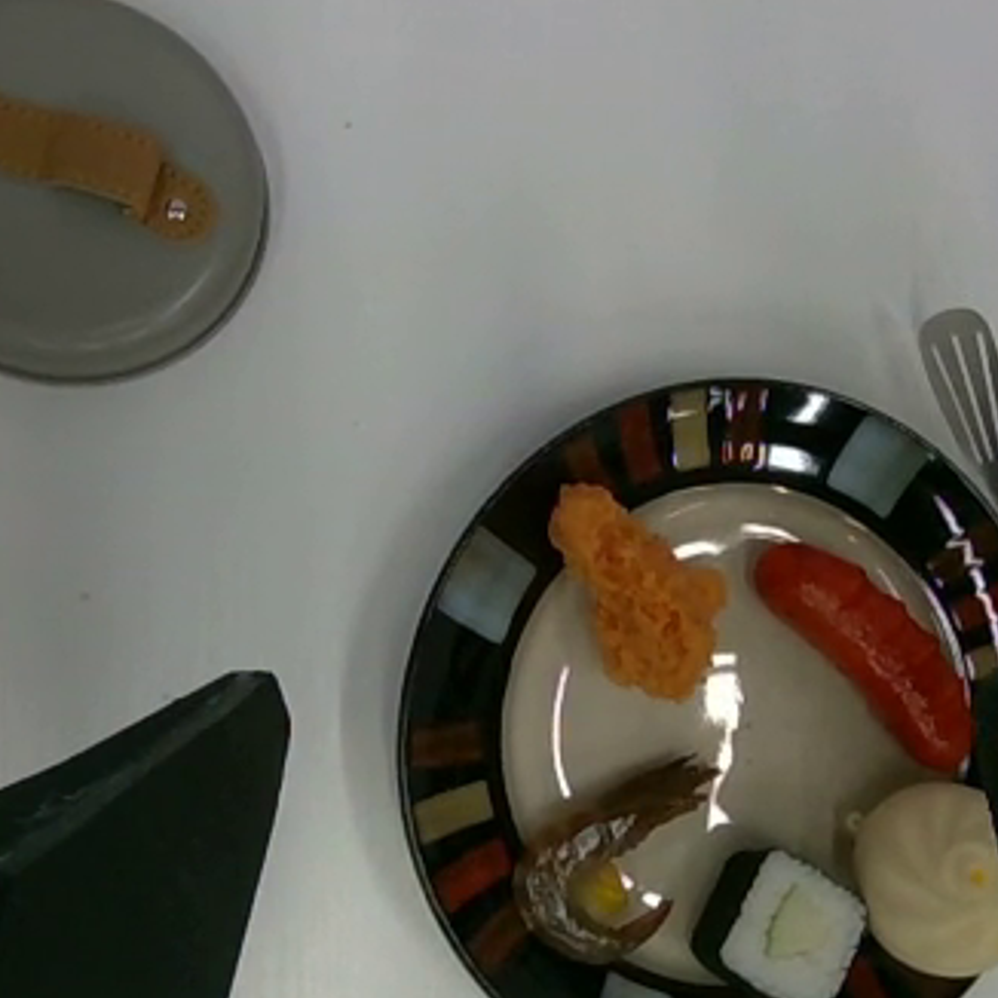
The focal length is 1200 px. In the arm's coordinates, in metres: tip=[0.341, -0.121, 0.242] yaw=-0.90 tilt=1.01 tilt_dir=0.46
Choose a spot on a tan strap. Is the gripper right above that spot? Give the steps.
Tan strap: pixel (41, 145)
Where the gripper would land: (408, 683)
Error right in the picture ≈ -0.101 m
Error up in the picture ≈ 0.141 m
Picture right, in the arm's axes = (cos(yaw), sin(yaw)) = (cos(-0.90), sin(-0.90)) = (0.622, -0.783)
Picture up, in the arm's axes = (-sin(yaw), cos(yaw)) = (0.783, 0.622)
Move = error right × picture right + error up × picture up = -0.101 × (0.622, -0.783) + 0.141 × (0.783, 0.622) = (0.048, 0.167) m
Goal = tip + move = (0.341, -0.121) + (0.048, 0.167) = (0.389, 0.046) m
Length of the move = √(0.048² + 0.167²) = 0.174 m
Lined up (within 0.02 m)? 0.174 ≥ 0.02, so no
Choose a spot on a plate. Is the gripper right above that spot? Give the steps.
Plate: pixel (518, 730)
Where the gripper would land: (408, 683)
Error right in the picture ≈ 0.036 m
Error up in the picture ≈ -0.014 m
Picture right, in the arm's axes = (cos(yaw), sin(yaw)) = (cos(-0.90), sin(-0.90)) = (0.622, -0.783)
Picture up, in the arm's axes = (-sin(yaw), cos(yaw)) = (0.783, 0.622)
Move = error right × picture right + error up × picture up = 0.036 × (0.622, -0.783) + (-0.014) × (0.783, 0.622) = (0.011, -0.037) m
Goal = tip + move = (0.341, -0.121) + (0.011, -0.037) = (0.352, -0.158) m
Length of the move = √(0.011² + (-0.037)²) = 0.039 m
Lined up (within 0.02 m)? 0.039 ≥ 0.02, so no
